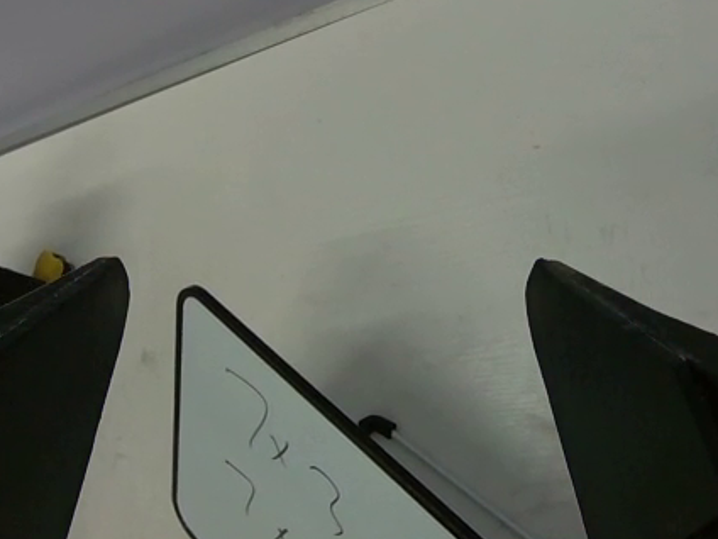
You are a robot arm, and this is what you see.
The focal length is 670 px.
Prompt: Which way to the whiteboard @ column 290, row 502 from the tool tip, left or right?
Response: I'd say left.

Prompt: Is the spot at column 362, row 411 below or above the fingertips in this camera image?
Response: In the camera image, the spot at column 362, row 411 is below the fingertips.

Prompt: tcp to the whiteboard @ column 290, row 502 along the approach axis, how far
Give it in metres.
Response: Approximately 0.012 m.

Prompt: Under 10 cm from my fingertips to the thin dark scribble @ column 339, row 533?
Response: No.

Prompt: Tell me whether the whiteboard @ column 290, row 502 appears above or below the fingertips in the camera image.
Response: In the camera image, the whiteboard @ column 290, row 502 is below the fingertips.

